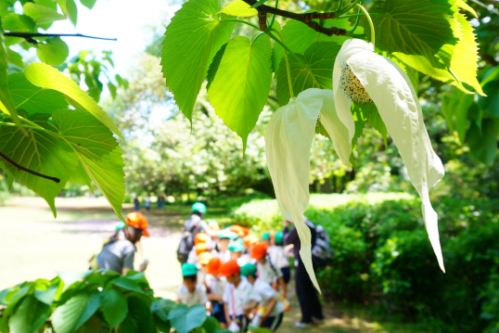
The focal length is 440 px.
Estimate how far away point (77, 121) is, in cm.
105.2
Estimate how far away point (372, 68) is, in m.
0.866
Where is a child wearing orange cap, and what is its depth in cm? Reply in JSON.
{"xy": [215, 289], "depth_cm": 469.5}
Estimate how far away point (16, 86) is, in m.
1.099
